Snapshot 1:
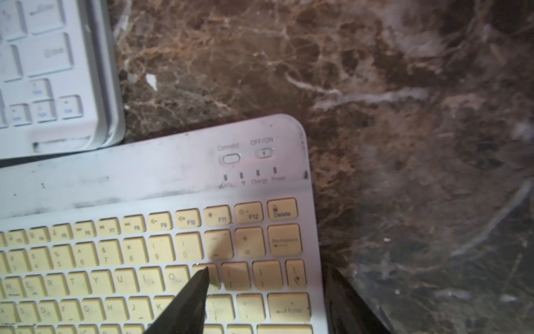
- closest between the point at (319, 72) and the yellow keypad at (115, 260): point at (319, 72)
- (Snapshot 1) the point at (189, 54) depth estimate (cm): 9.2
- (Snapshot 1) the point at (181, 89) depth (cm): 9.4
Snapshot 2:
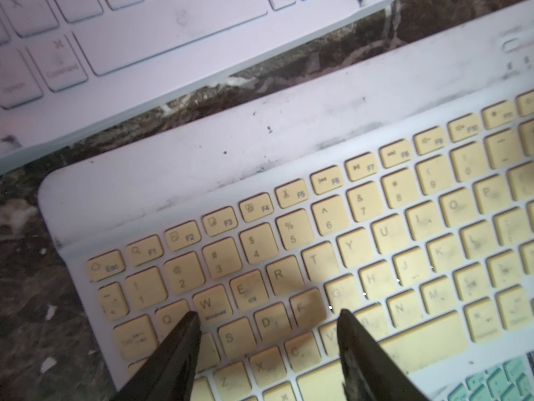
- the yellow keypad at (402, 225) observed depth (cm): 10.0
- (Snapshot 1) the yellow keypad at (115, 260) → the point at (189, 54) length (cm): 11.3
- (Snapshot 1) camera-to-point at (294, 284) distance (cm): 9.2
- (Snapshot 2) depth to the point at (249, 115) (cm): 9.5
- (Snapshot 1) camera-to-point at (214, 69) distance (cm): 9.1
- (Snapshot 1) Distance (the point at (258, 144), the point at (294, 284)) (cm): 6.6
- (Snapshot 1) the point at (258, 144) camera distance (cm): 8.9
